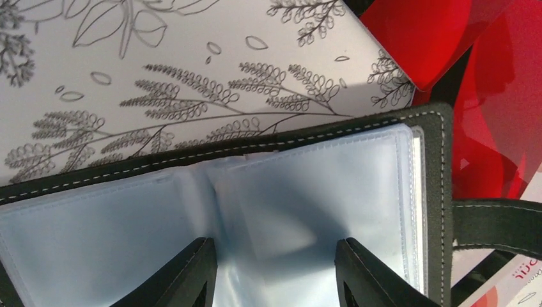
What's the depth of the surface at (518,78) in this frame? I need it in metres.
0.103 metres

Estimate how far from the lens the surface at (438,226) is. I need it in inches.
3.9 inches

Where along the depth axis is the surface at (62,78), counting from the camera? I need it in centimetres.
7.9 centimetres

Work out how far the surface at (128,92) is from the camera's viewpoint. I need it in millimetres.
83 millimetres

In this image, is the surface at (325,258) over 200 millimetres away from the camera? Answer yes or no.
no

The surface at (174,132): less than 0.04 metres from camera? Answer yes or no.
no

